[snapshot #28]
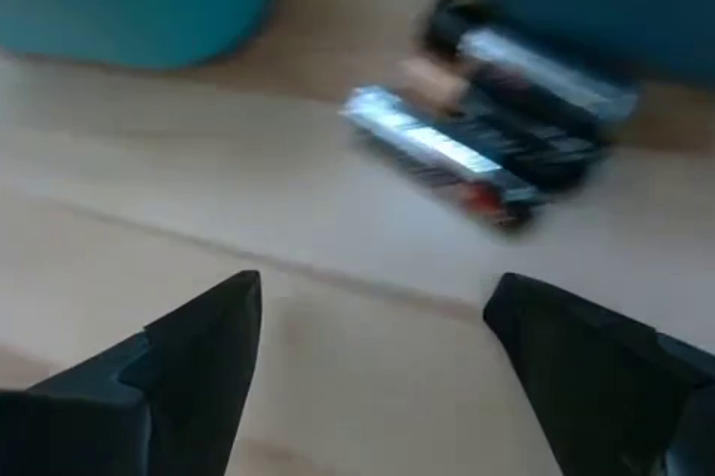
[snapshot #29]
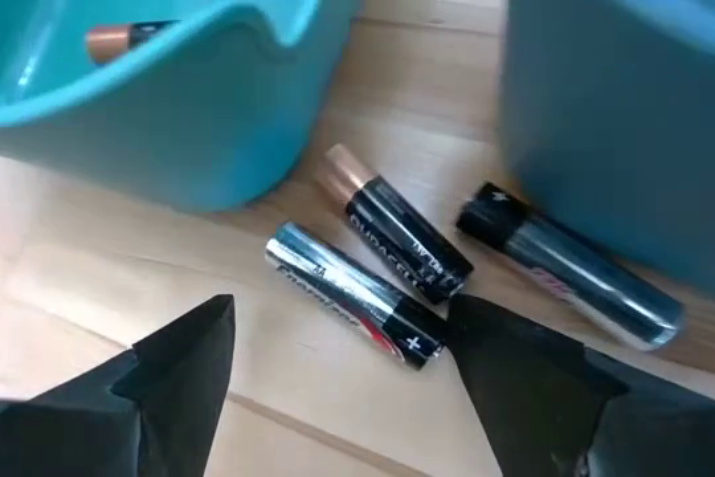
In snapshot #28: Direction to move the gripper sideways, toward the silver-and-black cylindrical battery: right.
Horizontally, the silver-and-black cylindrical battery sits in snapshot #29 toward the right.
